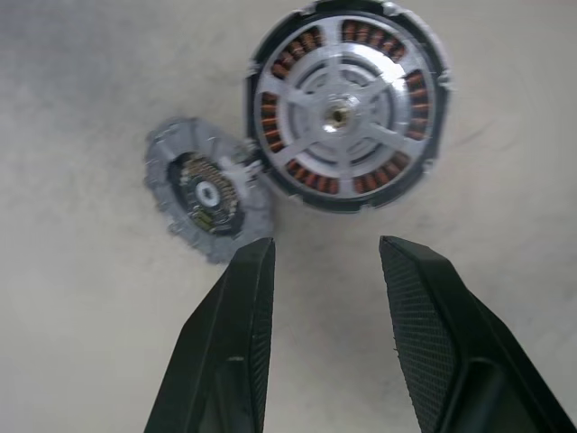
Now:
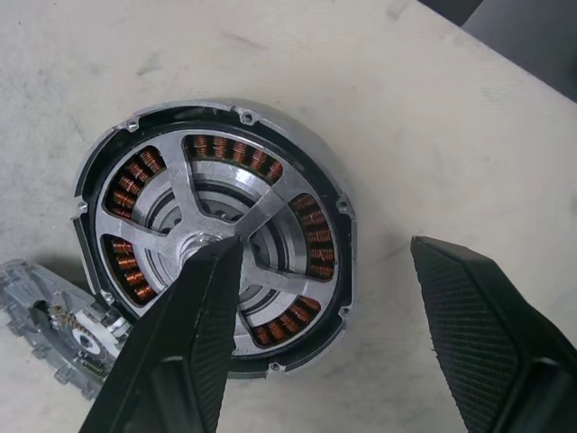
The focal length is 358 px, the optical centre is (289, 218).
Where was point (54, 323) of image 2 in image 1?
[183, 179]
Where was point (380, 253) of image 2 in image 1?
[453, 140]
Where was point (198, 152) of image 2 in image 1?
[347, 36]
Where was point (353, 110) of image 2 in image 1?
[456, 26]
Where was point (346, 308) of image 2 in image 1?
[429, 161]
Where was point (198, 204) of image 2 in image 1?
[340, 73]
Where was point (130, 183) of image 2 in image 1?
[290, 57]
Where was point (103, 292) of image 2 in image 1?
[247, 140]
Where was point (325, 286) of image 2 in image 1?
[416, 145]
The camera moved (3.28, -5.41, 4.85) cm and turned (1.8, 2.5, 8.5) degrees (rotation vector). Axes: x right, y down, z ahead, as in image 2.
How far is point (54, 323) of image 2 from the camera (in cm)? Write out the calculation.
Same point in image 1: (183, 179)
Lens distortion: small
With the camera's turn undone = (183, 179) rotated by (-1.8, -2.5, -8.5) degrees = (162, 207)
Parallax in y = 207 − 323 = -116 px
Pixels from centre = 207 − 218 = -11 px
Depth = (focal length × move down − pixels from centre × move ahead) ÷ parallax = (358 × (-5.41) − (-11) × 4.85) ÷ (-116) = (-1936.78 − (-53.35)) ÷ (-116) = -1883.43 ÷ (-116) = 16.2 cm
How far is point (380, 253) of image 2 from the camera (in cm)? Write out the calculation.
Same point in image 1: (453, 140)
Lens distortion: small
With the camera's turn undone = (453, 140) rotated by (-1.8, -2.5, -8.5) degrees = (421, 131)
Parallax in y = 131 − 253 = -122 px
Pixels from centre = 131 − 218 = -87 px
Depth = (focal length × move down − pixels from centre × move ahead) ÷ parallax = (358 × (-5.41) − (-87) × 4.85) ÷ (-122) = (-1936.78 − (-421.95)) ÷ (-122) = -1514.83 ÷ (-122) = 12.4 cm
